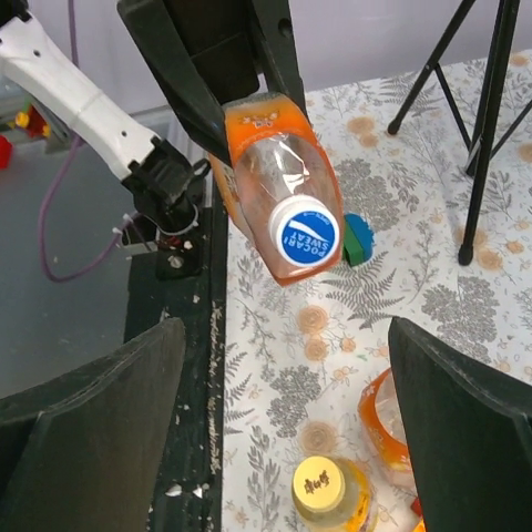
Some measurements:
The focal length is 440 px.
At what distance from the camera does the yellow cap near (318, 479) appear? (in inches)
~10.1 in
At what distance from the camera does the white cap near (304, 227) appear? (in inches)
~7.6 in
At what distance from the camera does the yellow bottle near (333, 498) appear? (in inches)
~9.8 in
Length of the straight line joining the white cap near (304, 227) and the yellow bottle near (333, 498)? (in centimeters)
~16.2 cm
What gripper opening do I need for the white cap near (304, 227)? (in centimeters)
~2.8 cm
